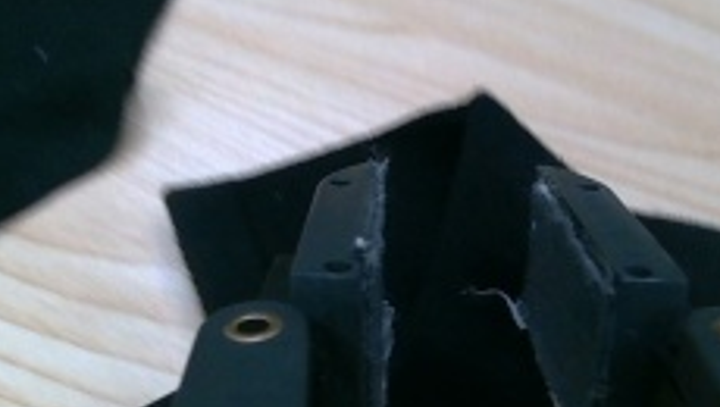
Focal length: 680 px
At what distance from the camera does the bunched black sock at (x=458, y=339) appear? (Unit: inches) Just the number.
5.3
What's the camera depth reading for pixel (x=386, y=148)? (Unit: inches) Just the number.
7.6
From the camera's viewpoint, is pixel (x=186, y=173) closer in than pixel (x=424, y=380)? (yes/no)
No.
